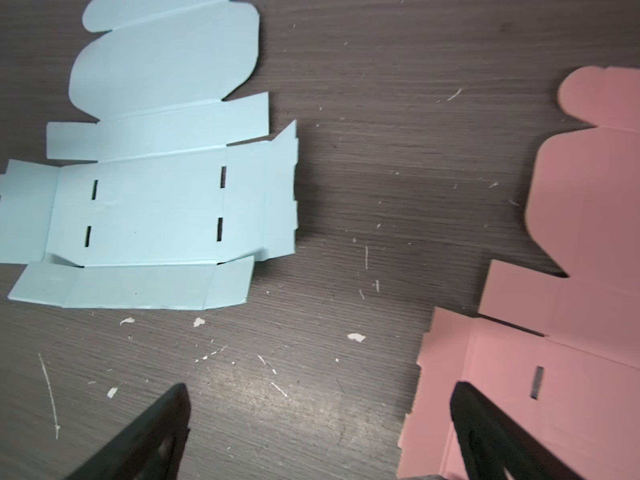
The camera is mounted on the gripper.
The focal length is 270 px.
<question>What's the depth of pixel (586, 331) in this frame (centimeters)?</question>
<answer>16.6 cm</answer>
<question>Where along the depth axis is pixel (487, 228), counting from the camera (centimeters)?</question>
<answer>19.1 cm</answer>
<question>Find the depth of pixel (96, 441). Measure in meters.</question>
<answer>0.244 m</answer>
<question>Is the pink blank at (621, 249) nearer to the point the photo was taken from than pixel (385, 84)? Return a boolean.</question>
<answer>true</answer>
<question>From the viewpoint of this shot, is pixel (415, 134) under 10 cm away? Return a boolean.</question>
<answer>false</answer>
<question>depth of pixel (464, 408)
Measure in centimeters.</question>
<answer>8.5 cm</answer>
